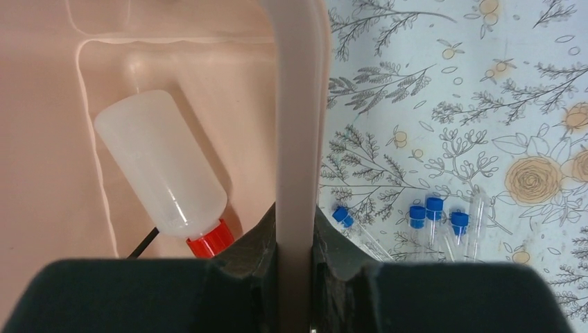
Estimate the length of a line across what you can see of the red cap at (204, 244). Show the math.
Real size ≈ 3.2 cm
Endpoints: (192, 252), (229, 230)
Size in pixels = √((229 − 192)² + (252 − 230)²) = 43 px
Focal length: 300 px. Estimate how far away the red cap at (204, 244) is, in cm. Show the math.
Depth = focal length × real size / size in pixels = 300 × 3.2 / 43 = 22.3 cm
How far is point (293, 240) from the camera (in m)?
0.090
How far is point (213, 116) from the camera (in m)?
0.241
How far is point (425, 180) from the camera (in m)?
0.253
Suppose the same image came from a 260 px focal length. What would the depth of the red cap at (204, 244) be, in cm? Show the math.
Depth = focal length × real size / size in pixels = 260 × 3.2 / 43 = 19.3 cm
